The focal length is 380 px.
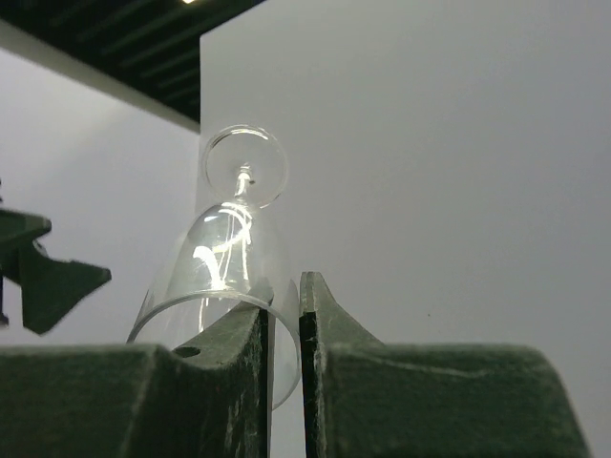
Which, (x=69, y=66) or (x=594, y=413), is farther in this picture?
(x=69, y=66)

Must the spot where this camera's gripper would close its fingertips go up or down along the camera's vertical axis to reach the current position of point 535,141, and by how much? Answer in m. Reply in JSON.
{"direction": "up", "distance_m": 0.149}

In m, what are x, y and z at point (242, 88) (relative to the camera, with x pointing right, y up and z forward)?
(-0.159, 0.347, 0.913)

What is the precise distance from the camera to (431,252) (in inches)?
24.20

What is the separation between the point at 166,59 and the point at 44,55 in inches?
25.97

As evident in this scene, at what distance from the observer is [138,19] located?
205.6 centimetres

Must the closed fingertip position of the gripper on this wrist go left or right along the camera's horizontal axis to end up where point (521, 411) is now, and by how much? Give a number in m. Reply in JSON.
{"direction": "right", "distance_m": 0.025}

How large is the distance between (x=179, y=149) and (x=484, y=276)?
2.414 ft

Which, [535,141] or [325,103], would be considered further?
[325,103]

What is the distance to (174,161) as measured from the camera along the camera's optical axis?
906 mm

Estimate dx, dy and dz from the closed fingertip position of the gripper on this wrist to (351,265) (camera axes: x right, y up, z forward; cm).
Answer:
(8.8, -4.6, 54.1)

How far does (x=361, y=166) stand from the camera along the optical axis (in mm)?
706

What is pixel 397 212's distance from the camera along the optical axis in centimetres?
65.5

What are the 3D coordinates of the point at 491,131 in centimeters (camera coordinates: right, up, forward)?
(28.7, 15.5, 58.2)

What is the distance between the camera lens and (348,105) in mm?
738

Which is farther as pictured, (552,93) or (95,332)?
(95,332)

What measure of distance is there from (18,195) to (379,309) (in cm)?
64.1

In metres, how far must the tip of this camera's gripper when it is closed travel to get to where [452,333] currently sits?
0.509

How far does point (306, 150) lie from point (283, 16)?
350mm

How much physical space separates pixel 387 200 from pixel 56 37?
236.8 cm

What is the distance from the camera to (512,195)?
55.8cm

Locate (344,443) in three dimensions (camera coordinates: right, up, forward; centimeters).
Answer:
(0.3, -1.7, 3.0)

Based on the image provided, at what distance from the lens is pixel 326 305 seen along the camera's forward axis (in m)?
0.104

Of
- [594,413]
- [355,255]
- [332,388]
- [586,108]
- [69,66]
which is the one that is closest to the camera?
[332,388]

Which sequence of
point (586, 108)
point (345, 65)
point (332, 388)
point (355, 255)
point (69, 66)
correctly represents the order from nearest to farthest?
point (332, 388)
point (586, 108)
point (355, 255)
point (345, 65)
point (69, 66)

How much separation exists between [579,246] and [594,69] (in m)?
0.247

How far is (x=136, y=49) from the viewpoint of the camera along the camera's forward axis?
226.0cm
